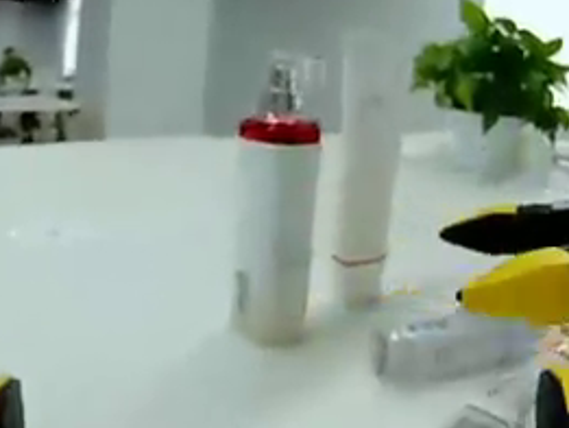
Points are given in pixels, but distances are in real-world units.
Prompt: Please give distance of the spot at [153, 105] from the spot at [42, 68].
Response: about 2.92 m

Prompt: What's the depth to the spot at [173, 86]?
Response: about 2.74 m

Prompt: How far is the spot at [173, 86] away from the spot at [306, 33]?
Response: about 1.06 m

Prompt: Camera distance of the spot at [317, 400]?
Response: about 0.22 m

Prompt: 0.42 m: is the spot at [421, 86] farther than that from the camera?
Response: yes

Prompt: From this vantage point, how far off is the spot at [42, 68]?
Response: about 4.60 m

